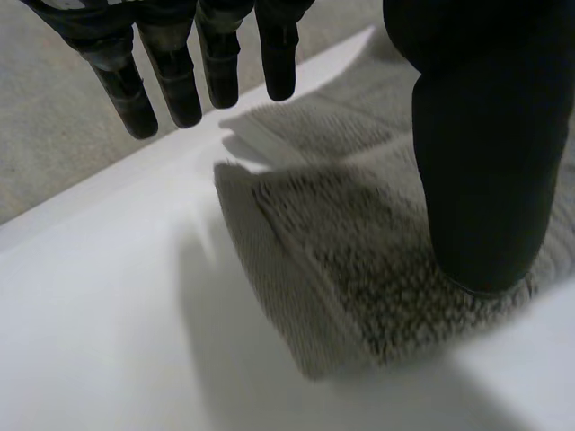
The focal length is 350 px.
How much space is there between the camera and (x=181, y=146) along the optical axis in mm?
425

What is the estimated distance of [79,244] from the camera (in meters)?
0.281

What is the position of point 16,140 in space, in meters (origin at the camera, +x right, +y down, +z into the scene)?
(-0.363, -0.104, 0.467)

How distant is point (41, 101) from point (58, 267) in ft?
1.032

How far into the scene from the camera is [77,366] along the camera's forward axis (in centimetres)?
16.3

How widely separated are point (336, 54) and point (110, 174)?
36.5cm

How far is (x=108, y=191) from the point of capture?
0.384 m

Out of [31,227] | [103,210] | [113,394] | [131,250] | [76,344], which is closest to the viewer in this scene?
[113,394]

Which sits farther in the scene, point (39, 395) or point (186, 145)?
point (186, 145)

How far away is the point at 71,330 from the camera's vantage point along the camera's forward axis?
0.189 m

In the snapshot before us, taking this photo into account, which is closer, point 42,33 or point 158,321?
point 158,321

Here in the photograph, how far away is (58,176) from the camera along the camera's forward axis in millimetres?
501

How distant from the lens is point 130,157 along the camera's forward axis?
1.669 feet

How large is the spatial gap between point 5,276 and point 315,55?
1.657 feet

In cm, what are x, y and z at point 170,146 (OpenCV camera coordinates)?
(-15.2, -9.3, 45.4)

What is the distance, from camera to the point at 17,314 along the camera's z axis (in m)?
0.230

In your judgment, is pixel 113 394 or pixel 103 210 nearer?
pixel 113 394

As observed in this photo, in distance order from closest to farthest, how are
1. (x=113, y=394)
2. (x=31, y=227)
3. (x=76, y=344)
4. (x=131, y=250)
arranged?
1. (x=113, y=394)
2. (x=76, y=344)
3. (x=131, y=250)
4. (x=31, y=227)

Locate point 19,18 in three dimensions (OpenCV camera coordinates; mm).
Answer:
(-323, -241, 421)

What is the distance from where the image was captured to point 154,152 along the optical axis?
18.41 inches

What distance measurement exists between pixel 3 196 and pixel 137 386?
49.3cm

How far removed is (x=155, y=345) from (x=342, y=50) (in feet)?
1.657

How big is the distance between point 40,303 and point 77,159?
0.338 m
